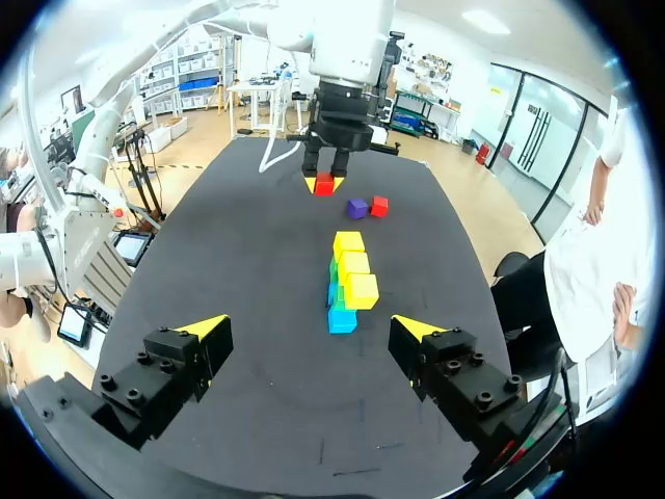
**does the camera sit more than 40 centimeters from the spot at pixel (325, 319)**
No.

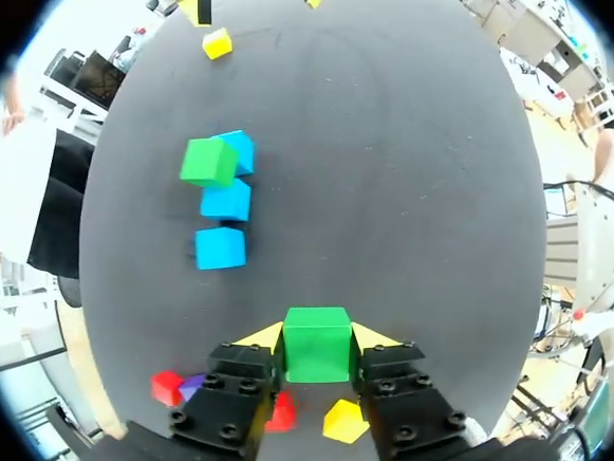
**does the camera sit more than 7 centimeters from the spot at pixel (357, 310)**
Yes.

